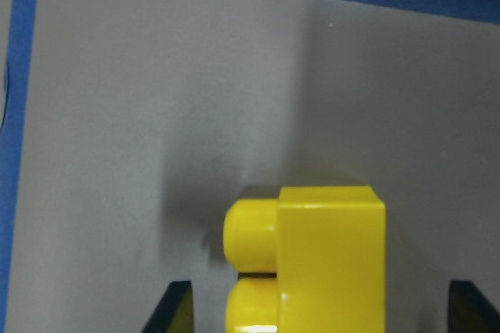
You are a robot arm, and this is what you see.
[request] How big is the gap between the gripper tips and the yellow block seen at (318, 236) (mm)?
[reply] 27 millimetres
